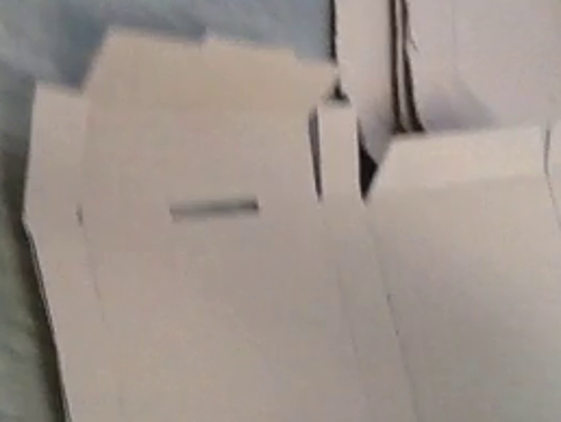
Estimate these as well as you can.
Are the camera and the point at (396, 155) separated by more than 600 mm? no
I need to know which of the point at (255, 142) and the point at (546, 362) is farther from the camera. point at (546, 362)
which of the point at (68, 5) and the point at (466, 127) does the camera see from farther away point at (466, 127)
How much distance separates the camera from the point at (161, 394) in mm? 274
